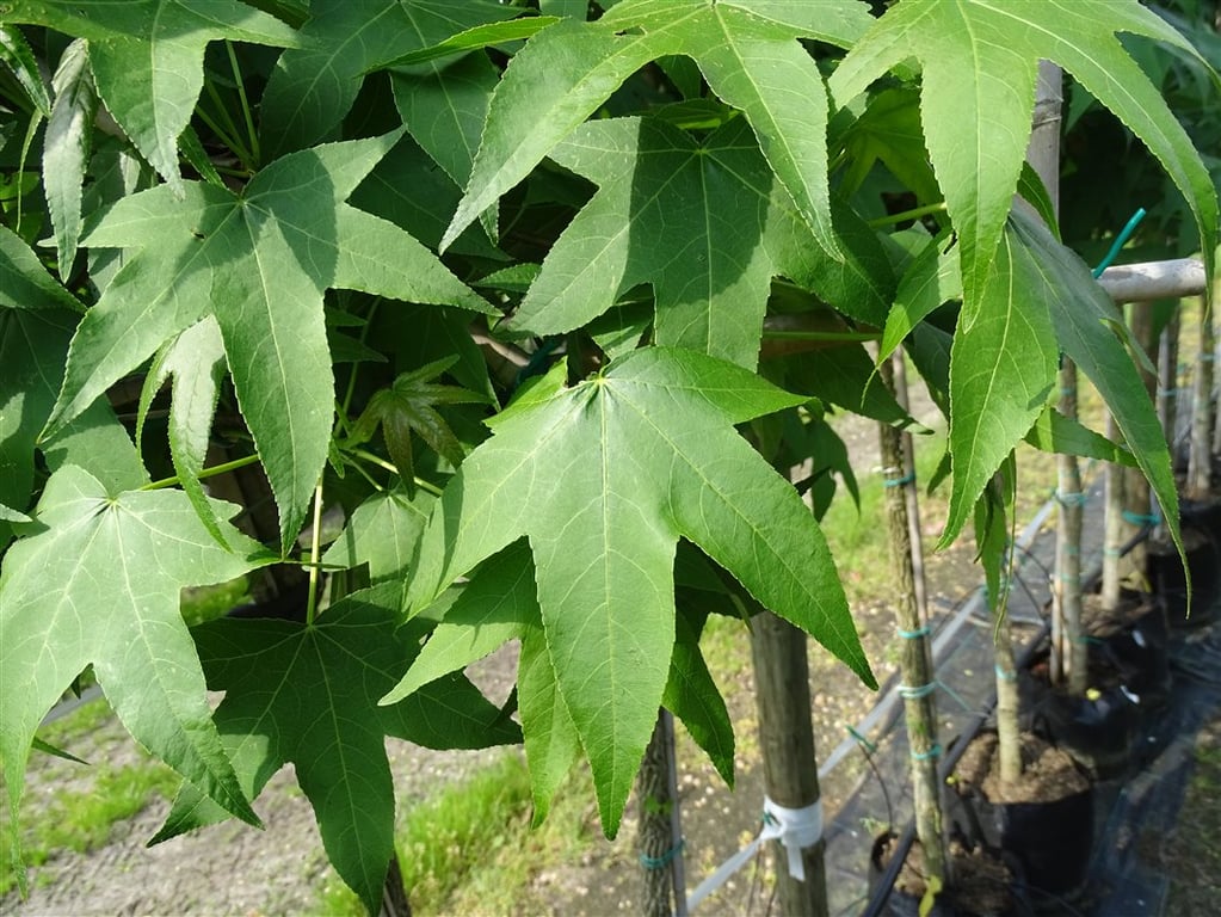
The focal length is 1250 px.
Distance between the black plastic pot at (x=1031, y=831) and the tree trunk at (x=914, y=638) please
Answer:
1.8 feet.
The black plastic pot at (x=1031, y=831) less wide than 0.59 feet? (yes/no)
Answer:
No.
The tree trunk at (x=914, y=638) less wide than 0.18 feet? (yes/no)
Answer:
Yes.
